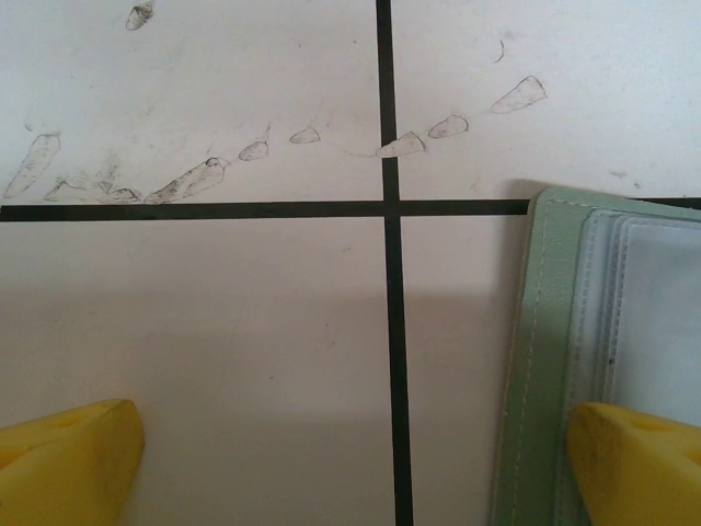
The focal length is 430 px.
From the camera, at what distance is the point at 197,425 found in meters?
0.096

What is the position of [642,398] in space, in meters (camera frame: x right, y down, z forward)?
(0.066, 0.030, 0.096)

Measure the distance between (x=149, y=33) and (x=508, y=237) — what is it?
10.4 cm

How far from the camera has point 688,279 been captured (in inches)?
3.90

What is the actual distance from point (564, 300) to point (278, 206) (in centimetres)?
7.0

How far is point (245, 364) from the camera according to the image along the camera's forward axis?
99mm

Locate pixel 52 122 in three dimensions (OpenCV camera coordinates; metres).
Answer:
(-0.072, -0.035, 0.105)

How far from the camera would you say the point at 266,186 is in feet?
0.344

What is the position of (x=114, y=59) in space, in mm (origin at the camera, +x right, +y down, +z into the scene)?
(-59, -52, 108)

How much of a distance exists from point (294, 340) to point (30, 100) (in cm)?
8.7

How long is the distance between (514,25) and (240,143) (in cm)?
7.8

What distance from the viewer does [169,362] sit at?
0.322 feet

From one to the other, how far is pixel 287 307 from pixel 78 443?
0.154 ft

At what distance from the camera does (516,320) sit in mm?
101

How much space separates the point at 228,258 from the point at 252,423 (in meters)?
0.038

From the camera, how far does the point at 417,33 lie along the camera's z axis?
11.2 centimetres

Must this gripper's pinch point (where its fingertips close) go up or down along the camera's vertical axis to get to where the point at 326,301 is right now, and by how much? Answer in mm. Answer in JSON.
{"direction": "up", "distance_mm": 26}

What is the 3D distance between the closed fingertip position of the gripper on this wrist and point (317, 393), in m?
0.011

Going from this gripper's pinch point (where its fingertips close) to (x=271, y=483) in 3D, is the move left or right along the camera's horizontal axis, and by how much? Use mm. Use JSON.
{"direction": "left", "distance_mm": 19}

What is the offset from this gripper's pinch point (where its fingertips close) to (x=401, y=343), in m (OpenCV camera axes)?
(0.011, -0.016, 0.007)

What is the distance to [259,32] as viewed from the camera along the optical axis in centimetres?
11.0

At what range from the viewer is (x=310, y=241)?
0.103 m
